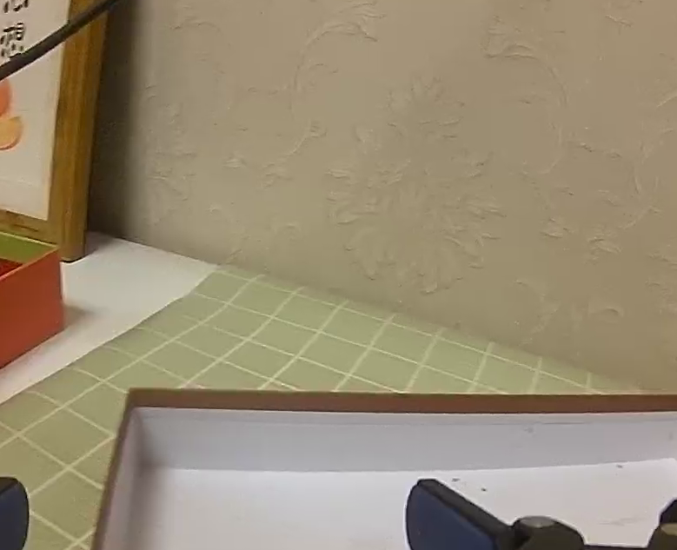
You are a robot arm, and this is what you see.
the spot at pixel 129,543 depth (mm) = 242
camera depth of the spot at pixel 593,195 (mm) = 432
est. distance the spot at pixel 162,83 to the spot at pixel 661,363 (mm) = 468
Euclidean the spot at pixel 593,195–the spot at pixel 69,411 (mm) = 368
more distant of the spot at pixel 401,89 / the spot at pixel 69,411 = spot at pixel 401,89
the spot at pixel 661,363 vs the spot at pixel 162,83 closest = spot at pixel 661,363
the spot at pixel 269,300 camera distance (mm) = 479
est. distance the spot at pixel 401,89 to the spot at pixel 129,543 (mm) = 358
